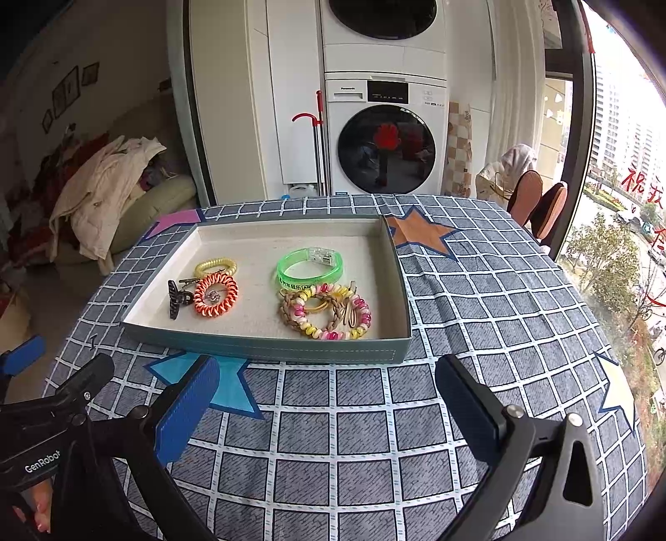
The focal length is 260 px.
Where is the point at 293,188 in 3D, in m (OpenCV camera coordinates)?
(-0.186, -0.539, 1.368)

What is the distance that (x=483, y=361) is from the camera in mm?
195

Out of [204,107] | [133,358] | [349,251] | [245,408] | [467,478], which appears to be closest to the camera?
[467,478]

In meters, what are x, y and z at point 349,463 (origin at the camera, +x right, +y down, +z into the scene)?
(0.017, 0.125, 0.146)

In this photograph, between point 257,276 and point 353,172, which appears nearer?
point 257,276

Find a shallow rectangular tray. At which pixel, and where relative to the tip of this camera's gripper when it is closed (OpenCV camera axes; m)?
[267,350], offset (-0.050, 0.018, 0.073)

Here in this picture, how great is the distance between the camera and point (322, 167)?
3.563ft

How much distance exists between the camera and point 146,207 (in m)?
0.79

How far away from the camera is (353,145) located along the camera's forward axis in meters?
1.12

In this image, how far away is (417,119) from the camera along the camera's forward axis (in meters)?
0.99

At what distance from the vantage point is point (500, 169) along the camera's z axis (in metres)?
0.79

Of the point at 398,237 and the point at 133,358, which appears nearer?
the point at 133,358

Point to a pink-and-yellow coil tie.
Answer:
(329, 312)

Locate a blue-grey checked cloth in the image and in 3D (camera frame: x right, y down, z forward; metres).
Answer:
[479,316], at (0.162, 0.035, 0.235)

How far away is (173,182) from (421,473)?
1258 millimetres

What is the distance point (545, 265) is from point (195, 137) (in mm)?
1262

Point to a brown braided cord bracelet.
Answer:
[291, 310]

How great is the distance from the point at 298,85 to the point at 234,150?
0.48m

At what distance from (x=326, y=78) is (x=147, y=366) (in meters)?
1.27

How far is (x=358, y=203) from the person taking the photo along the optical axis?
0.45 meters

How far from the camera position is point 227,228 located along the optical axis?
367 mm
